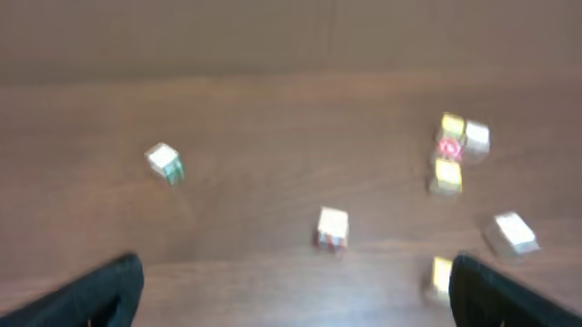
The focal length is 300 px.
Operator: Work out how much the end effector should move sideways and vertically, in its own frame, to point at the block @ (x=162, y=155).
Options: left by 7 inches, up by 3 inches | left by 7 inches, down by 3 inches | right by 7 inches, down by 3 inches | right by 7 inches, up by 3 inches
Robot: left by 7 inches, down by 3 inches
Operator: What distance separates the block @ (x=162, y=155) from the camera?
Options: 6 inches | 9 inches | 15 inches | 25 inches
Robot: 15 inches
